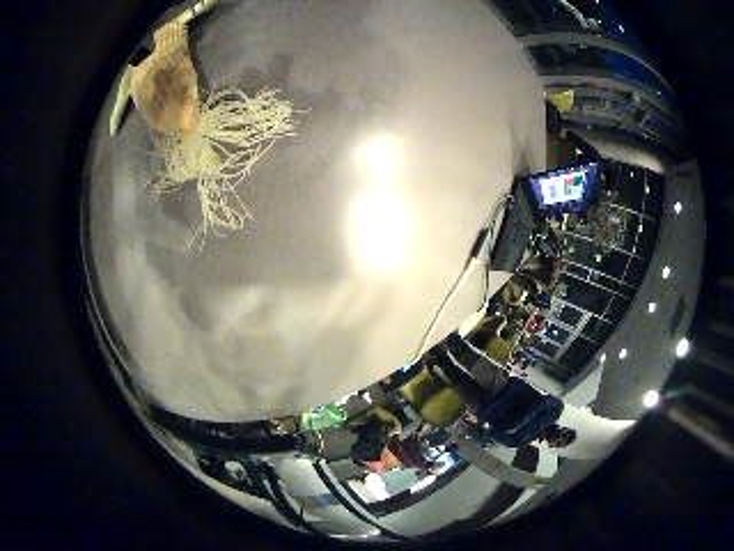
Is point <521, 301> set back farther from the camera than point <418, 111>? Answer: yes
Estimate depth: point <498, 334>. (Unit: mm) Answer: About 1933 millimetres from the camera.
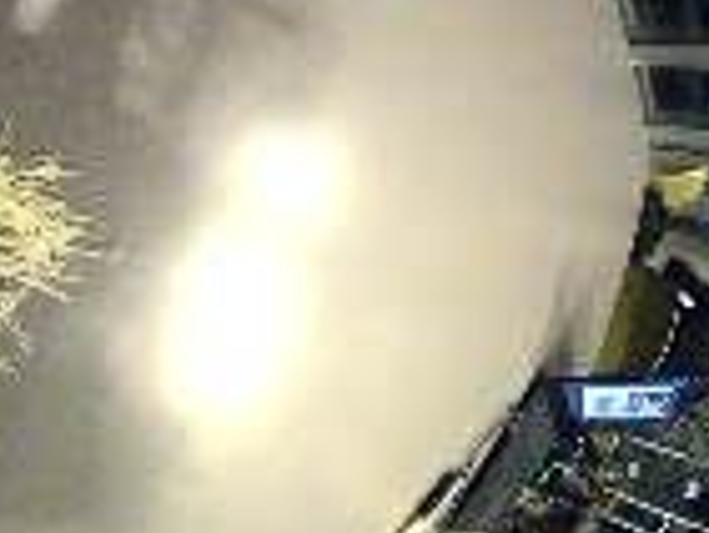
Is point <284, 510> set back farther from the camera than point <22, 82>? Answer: yes
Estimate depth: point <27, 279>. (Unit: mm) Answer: About 104 millimetres from the camera.
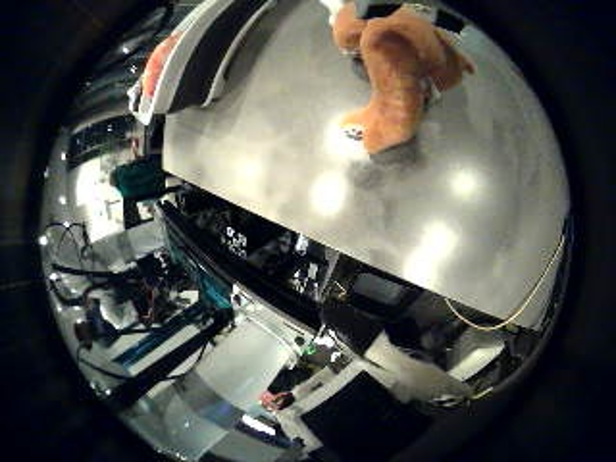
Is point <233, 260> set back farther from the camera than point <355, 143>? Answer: yes
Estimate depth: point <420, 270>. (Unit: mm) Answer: About 132 millimetres from the camera.
